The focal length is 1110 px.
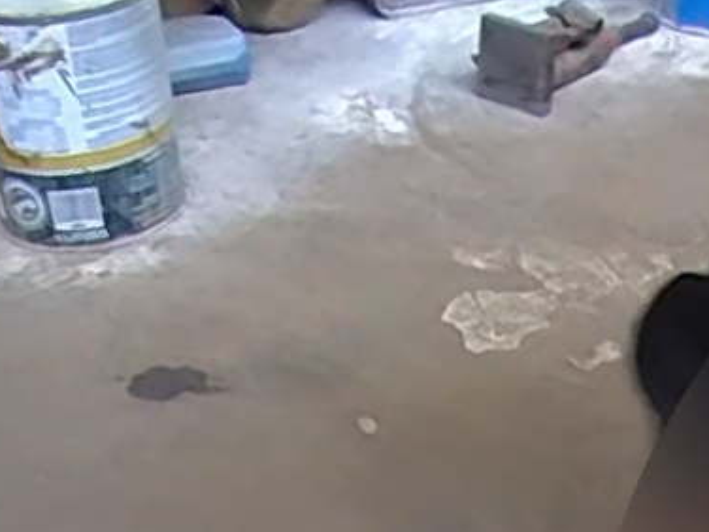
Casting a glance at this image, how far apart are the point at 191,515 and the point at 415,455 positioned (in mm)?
145

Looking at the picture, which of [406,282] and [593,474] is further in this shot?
[406,282]

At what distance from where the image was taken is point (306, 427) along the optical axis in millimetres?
751

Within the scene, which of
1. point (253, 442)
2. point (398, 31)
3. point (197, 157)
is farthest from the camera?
point (398, 31)

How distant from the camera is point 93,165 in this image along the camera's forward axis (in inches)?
37.01

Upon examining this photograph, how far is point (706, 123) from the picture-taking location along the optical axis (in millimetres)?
1137

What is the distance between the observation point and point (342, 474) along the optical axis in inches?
27.92

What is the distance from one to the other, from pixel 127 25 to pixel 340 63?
468 millimetres

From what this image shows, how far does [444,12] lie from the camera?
146.7 cm

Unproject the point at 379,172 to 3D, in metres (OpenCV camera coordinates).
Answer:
(0.025, -0.091, 1.086)

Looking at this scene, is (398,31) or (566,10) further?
(398,31)

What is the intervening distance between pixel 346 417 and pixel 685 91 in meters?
0.675

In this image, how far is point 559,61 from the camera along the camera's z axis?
1202mm

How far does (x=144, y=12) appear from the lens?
0.913m

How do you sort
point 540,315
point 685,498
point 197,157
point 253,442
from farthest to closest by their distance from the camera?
point 197,157, point 540,315, point 253,442, point 685,498

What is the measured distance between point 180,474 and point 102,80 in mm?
355

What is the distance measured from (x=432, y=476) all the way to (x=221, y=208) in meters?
0.432

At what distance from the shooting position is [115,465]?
0.746 meters

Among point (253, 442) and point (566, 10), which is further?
point (566, 10)

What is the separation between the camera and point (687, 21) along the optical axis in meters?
1.381

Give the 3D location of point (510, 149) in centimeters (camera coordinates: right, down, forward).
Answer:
(16.0, -11.9, 113.7)

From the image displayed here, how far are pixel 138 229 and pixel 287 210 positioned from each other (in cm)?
13.7

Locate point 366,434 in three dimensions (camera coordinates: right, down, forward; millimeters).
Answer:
(8, 112, 742)
